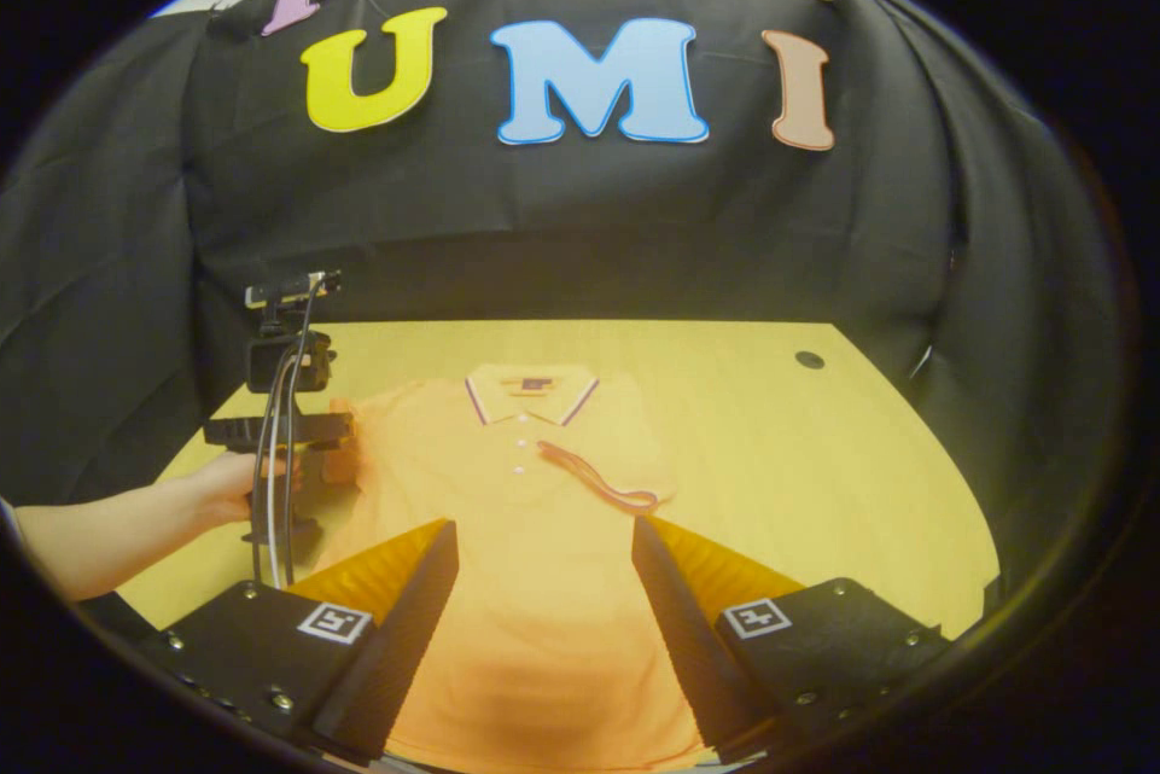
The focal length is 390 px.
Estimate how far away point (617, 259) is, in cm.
63.0
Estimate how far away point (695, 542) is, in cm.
11.7
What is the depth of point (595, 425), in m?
0.428
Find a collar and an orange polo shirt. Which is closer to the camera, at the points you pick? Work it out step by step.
Collar: at (538, 389), depth ≈ 49.3 cm
Orange polo shirt: at (453, 443), depth ≈ 41.6 cm
Compare the depths: 41.6 < 49.3
Closer: orange polo shirt
